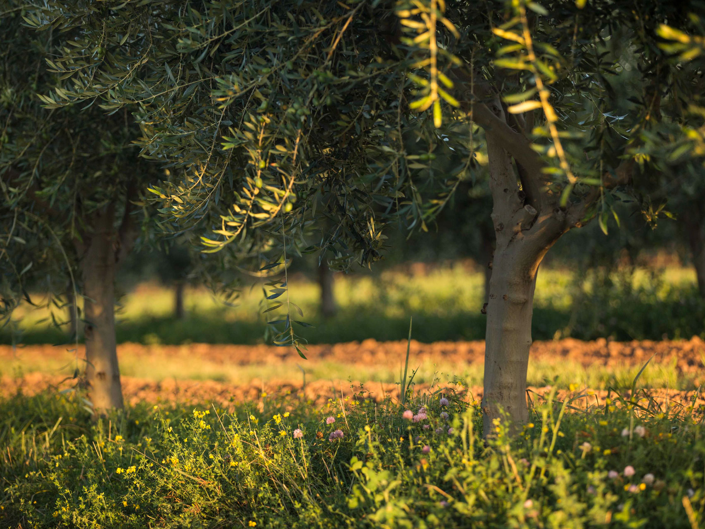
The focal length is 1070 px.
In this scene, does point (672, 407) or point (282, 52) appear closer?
point (282, 52)

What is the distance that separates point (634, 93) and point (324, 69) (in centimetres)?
1421

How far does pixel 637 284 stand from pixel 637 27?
22.0m

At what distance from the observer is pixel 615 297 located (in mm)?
23211

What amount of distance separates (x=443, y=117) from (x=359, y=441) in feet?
7.84

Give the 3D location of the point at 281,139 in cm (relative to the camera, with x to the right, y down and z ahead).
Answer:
(-45, -79, 683)

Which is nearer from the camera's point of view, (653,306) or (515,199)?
(515,199)

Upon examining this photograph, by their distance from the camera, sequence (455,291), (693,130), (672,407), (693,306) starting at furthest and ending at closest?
(455,291) > (693,306) > (672,407) > (693,130)

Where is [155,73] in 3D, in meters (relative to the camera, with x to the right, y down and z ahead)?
(-1.31, -1.27, 7.13)

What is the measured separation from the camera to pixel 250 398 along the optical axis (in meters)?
11.8

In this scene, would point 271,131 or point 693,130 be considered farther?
point 271,131

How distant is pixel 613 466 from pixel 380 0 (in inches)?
109

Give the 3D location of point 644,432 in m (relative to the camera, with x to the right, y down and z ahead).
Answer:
(1.56, 0.90, 5.71)

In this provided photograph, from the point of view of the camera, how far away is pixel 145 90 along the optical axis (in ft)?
22.7

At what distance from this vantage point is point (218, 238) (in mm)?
8595

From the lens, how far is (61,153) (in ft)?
32.3

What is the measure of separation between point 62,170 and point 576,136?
21.5ft

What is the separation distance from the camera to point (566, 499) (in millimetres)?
4725

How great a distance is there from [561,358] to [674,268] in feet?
74.6

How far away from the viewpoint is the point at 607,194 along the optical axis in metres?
5.88

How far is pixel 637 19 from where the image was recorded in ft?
17.9

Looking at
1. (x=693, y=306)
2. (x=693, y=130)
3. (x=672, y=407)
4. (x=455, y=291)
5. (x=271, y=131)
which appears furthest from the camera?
(x=455, y=291)

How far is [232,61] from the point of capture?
6978 millimetres
